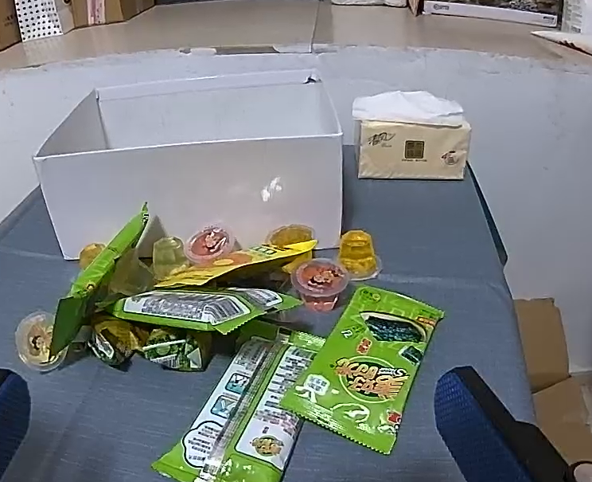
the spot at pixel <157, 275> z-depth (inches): 16.8
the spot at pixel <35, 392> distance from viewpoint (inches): 12.9
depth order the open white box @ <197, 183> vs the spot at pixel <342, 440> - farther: open white box @ <197, 183>
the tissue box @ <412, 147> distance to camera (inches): 21.9
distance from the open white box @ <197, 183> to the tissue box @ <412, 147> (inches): 10.5
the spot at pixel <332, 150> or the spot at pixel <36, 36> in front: spot at pixel <332, 150>
